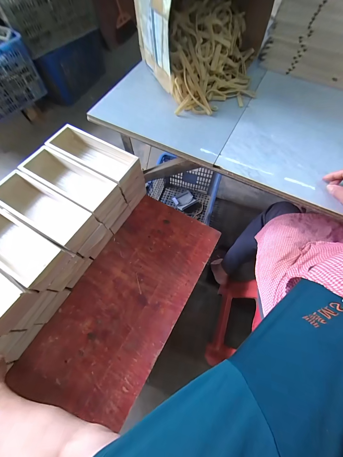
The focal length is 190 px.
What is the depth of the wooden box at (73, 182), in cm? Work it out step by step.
Endpoints: (34, 152), (122, 211)
True size ≈ 31.1 cm
Size in the image = √((122 − 34)² + (211 − 152)²) = 106 px
Distance = focal length × true size / size in the image = 190 × 31.1 / 106 = 55.7 cm
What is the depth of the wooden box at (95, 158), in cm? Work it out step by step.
Endpoints: (64, 127), (144, 183)
True size ≈ 30.9 cm
Size in the image = √((144 − 64)² + (183 − 127)²) = 98 px
Distance = focal length × true size / size in the image = 190 × 30.9 / 98 = 59.9 cm
